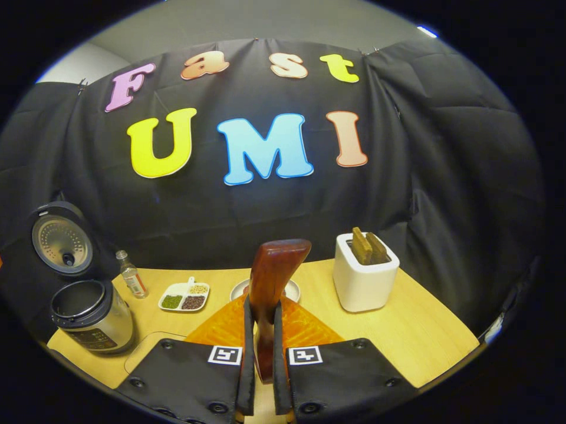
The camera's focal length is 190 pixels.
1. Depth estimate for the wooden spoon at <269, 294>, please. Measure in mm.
104 millimeters.
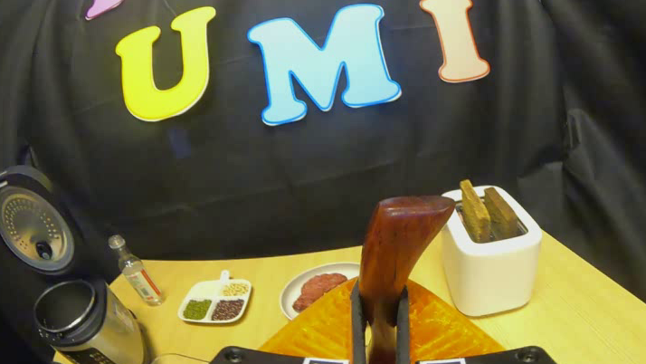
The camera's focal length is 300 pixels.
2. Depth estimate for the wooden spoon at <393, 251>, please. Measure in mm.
101 millimeters.
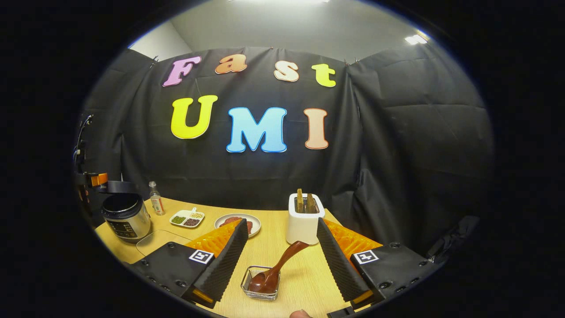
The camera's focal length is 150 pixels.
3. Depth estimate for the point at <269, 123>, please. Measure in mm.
846 millimeters.
